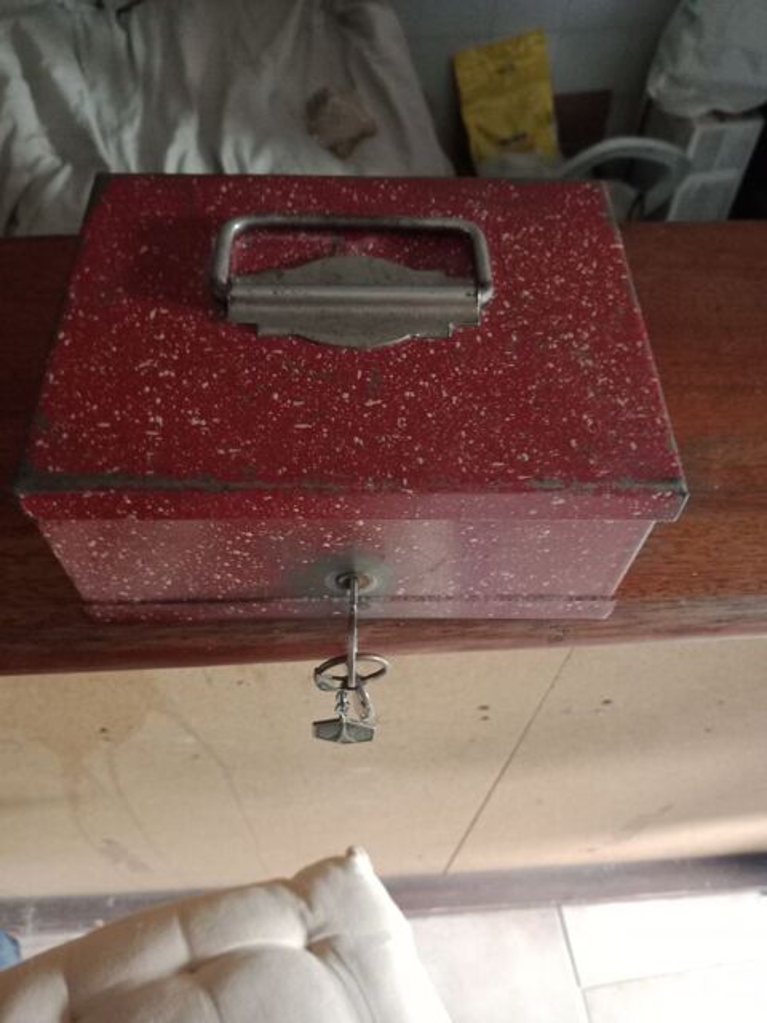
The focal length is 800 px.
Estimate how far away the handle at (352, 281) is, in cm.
29.5
